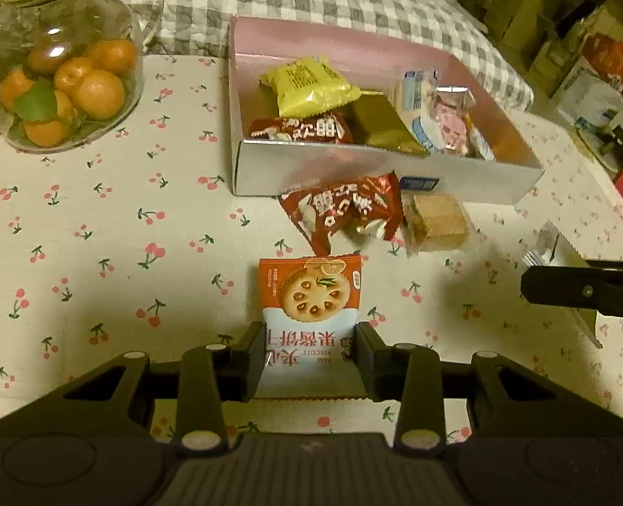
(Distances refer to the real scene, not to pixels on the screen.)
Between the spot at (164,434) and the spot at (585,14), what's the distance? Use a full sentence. A string stretched from the spot at (164,434) to the spot at (585,14) would measure 209.4 cm.
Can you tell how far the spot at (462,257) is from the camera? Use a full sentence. Measured from the camera, the spot at (462,257) is 24.6 cm away.
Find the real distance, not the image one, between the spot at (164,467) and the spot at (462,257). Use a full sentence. In the real scene, the spot at (164,467) and the spot at (462,257) are separated by 23.7 cm, point to point.
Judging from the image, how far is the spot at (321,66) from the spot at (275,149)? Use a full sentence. In the real scene, the spot at (321,66) and the spot at (275,149) are separated by 11.1 cm, point to point.
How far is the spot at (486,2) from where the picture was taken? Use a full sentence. In camera coordinates, the spot at (486,2) has a depth of 179.5 cm.
